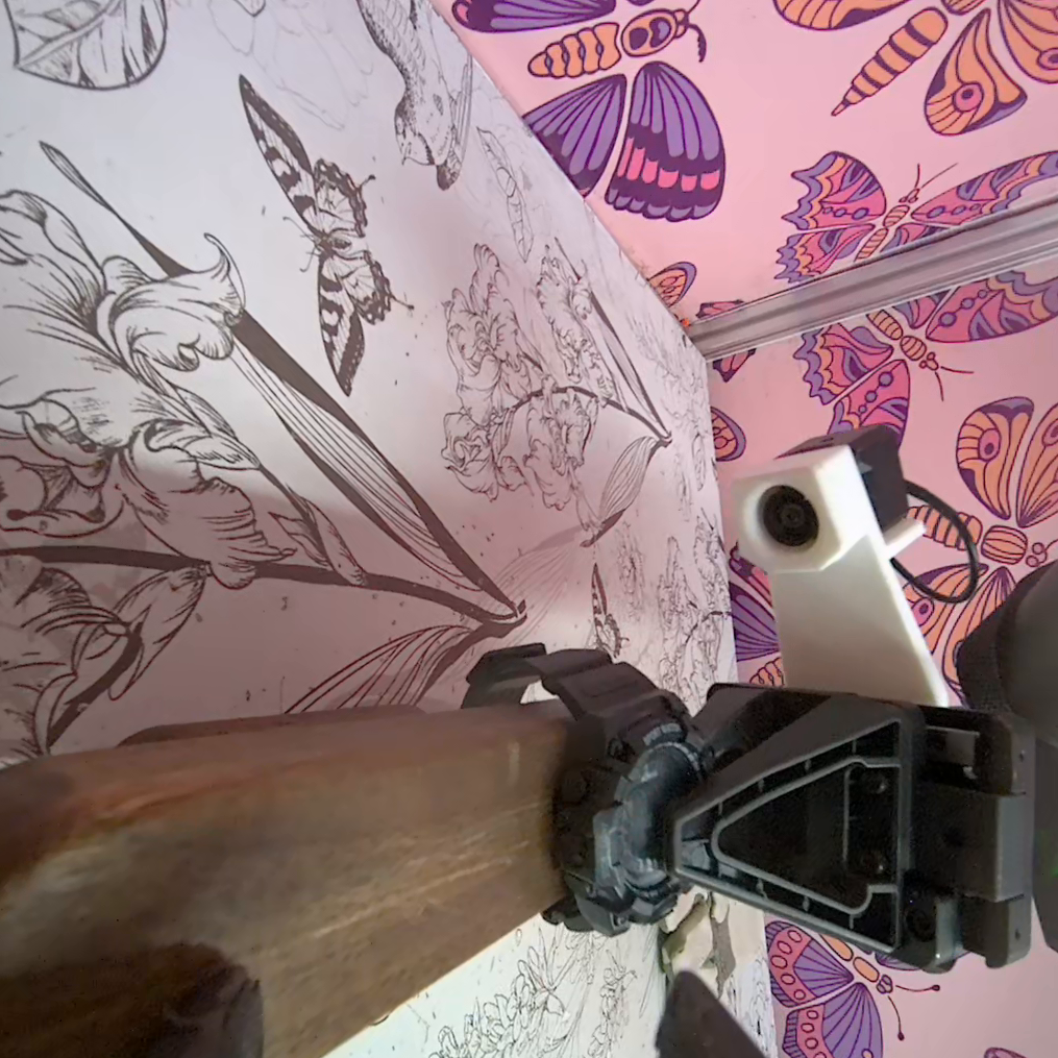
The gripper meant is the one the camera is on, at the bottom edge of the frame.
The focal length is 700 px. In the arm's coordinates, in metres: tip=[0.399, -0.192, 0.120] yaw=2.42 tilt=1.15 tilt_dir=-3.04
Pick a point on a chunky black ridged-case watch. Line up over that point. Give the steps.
Chunky black ridged-case watch: pixel (614, 805)
Where the gripper would land: (325, 987)
Offset right in the picture: about 0.081 m
Offset up in the picture: about 0.026 m
Picture right, in the arm's axes = (cos(yaw), sin(yaw)) = (cos(2.42), sin(2.42)) = (-0.751, 0.661)
Picture up, in the arm's axes = (-sin(yaw), cos(yaw)) = (-0.661, -0.751)
Move = offset right * picture right + offset up * picture up = 0.081 * (-0.751, 0.661) + 0.026 * (-0.661, -0.751) = (-0.078, 0.034) m
Goal = tip + move = (0.399, -0.192) + (-0.078, 0.034) = (0.321, -0.158) m
Distance to move = sqrt((-0.078)^2 + 0.034^2) = 0.085 m
Lined up before moving (within 0.02 m)? 0.085 >= 0.02, so no
